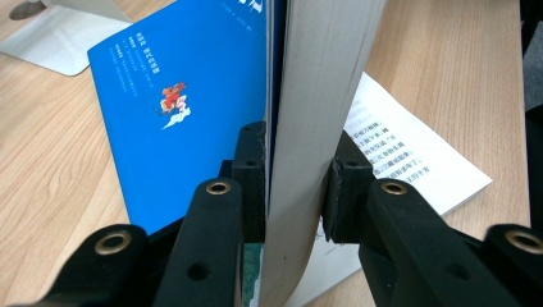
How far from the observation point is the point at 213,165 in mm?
149

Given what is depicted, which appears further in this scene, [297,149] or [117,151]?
[117,151]

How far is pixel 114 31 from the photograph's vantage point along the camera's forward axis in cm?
28.8

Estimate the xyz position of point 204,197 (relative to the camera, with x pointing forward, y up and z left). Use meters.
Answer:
(0.073, -0.012, 0.018)

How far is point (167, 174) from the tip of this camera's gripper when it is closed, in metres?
0.078

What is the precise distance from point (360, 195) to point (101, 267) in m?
0.065

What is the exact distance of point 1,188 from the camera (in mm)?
197

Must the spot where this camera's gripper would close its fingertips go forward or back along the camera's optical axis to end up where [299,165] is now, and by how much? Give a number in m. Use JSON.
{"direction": "back", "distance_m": 0.031}

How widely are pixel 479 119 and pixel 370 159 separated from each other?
78 millimetres

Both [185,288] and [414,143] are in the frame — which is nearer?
[185,288]

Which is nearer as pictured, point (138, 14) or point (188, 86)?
point (188, 86)

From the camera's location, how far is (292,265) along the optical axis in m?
0.096

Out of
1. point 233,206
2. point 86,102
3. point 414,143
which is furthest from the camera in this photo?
point 86,102

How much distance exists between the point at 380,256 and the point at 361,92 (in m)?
0.148

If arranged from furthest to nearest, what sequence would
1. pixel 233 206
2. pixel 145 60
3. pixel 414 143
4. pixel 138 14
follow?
pixel 138 14 → pixel 145 60 → pixel 414 143 → pixel 233 206

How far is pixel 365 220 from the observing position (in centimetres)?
8.1

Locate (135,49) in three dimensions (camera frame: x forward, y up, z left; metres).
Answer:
(0.212, 0.080, 0.105)

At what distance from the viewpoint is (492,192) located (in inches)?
6.03

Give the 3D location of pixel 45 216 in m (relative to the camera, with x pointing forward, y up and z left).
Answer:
(0.180, -0.041, 0.148)

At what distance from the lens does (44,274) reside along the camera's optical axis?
0.523 ft

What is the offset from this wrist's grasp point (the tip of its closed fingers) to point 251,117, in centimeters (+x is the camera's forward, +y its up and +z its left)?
(5.4, 1.7, 1.6)

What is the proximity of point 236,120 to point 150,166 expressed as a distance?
2.18 inches

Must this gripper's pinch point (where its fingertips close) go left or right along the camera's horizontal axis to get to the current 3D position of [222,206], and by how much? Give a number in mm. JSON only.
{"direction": "left", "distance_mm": 17}

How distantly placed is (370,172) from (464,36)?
216 millimetres

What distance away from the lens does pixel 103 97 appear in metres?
0.194

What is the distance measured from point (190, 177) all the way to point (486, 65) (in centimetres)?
22.2

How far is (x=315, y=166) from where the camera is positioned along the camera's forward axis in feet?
0.258
